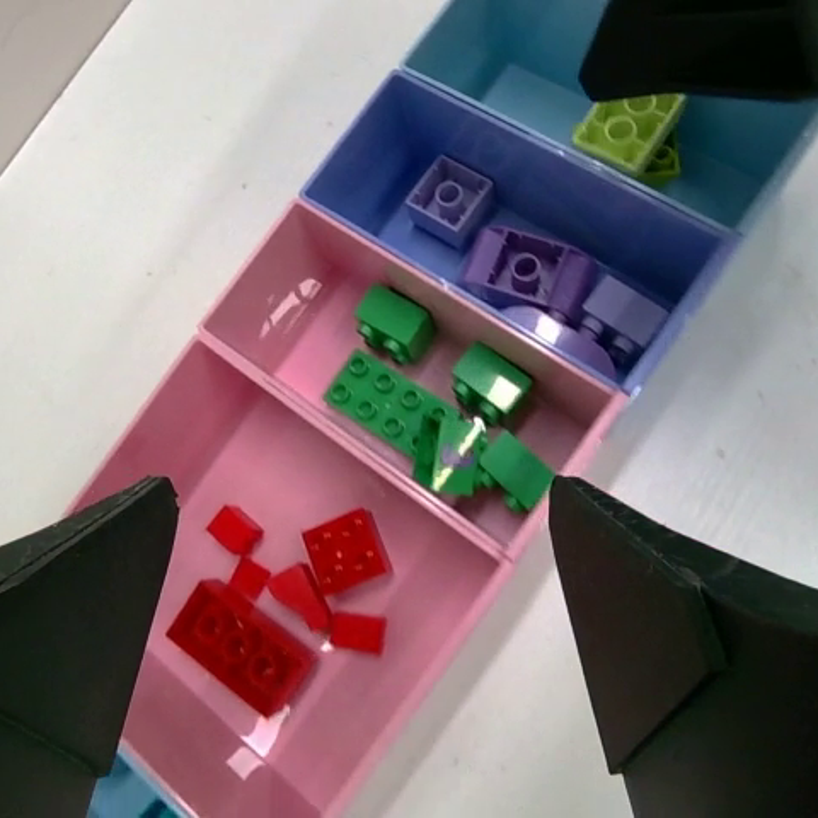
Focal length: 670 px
left or right from the gripper to the light blue bin located at x=515, y=86: right
the wide pink bin located at x=276, y=460 from gripper fingertips: 7.9 in
end effector advance needed to reach the light blue bin located at x=515, y=86: 11.3 in
end effector lateral offset to the purple-blue bin located at x=566, y=196: right: 3.5 in
TCP approach distance the purple-blue bin located at x=566, y=196: 7.1 in
